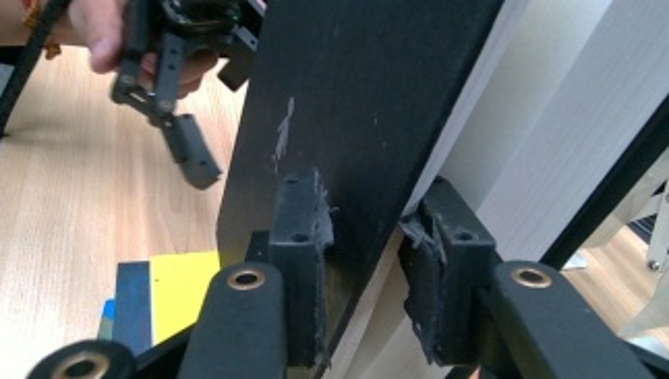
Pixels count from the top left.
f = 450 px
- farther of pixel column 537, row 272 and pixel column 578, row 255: Pixel column 578, row 255
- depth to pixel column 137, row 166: 14.4 inches
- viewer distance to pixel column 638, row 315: 13.4 inches
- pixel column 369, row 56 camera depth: 3.8 inches
